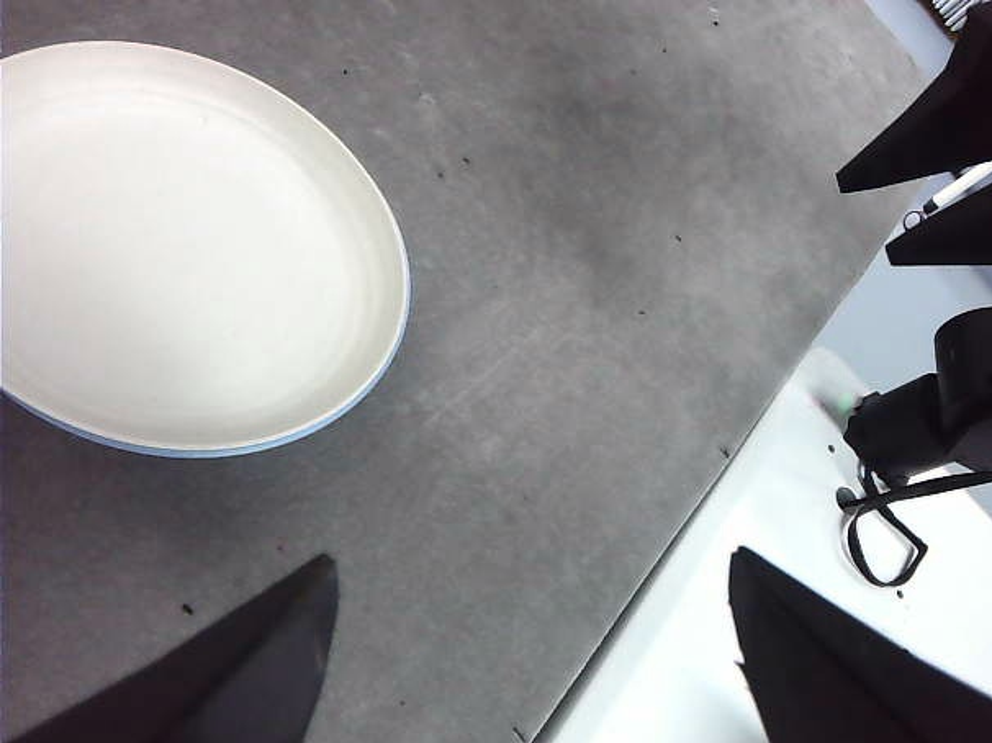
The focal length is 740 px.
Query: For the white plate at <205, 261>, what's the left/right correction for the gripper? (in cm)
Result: Best guess: 15.2 cm to the left.
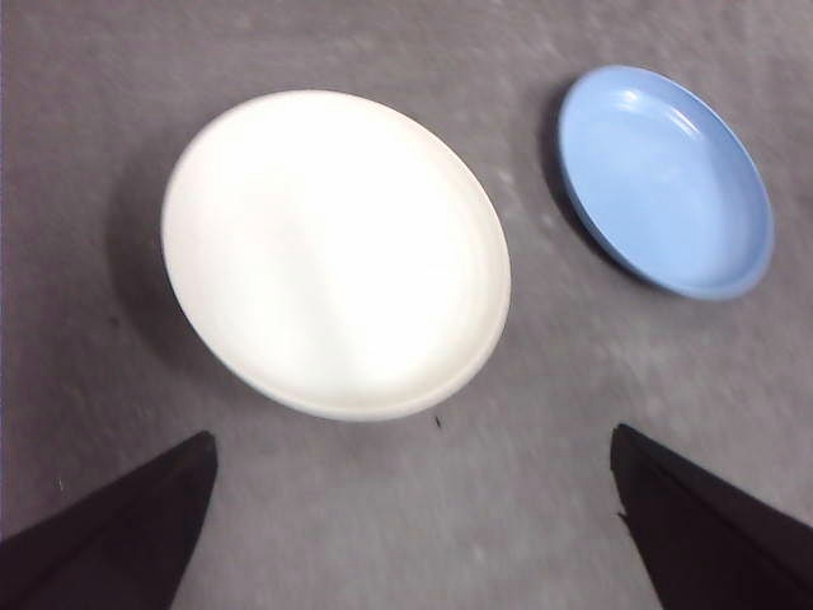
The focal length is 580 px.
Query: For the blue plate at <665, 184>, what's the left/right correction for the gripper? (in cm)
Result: Best guess: 20.7 cm to the right.
